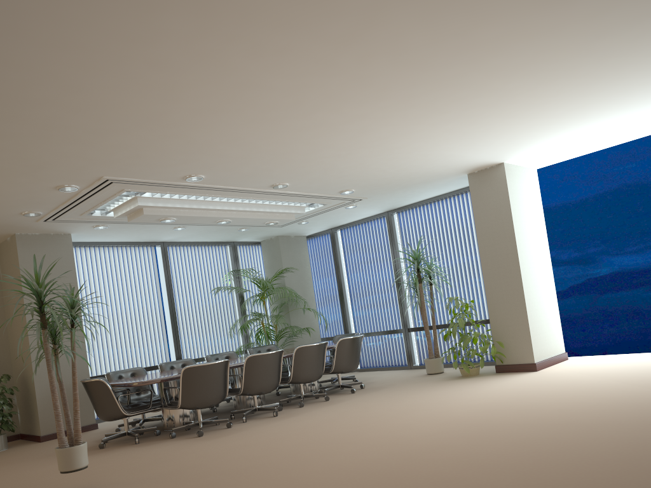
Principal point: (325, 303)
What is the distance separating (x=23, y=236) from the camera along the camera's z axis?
8200 mm

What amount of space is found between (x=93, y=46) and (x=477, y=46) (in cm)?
272

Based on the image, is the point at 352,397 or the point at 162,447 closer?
the point at 162,447

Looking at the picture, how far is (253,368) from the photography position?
23.5 feet

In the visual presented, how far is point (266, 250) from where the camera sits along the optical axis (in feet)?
39.3

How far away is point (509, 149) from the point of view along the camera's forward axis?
7.42 metres

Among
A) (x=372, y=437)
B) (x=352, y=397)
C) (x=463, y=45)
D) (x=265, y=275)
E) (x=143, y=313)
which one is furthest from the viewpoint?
(x=265, y=275)

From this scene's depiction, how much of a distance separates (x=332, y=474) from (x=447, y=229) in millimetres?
6673

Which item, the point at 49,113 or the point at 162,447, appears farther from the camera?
the point at 162,447

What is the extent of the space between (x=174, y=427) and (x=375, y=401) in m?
2.57

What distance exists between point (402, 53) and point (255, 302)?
7.71m

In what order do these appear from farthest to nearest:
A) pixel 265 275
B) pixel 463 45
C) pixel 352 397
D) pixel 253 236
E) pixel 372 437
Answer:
1. pixel 265 275
2. pixel 253 236
3. pixel 352 397
4. pixel 372 437
5. pixel 463 45

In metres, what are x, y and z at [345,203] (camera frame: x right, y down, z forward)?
(0.33, -1.67, 9.28)

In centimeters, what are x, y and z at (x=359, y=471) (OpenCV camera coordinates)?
(25, 125, 417)

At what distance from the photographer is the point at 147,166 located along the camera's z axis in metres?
5.97

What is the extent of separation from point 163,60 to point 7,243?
19.5 ft

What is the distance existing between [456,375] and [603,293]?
26.3 m

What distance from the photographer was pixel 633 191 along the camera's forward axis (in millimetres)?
30538

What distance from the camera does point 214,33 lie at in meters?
3.54

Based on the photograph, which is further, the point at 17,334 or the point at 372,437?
the point at 17,334

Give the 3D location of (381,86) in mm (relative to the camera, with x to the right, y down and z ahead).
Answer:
(476, -1838, 4748)

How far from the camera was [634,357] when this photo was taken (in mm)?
7989

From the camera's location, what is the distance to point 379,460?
4.39 meters
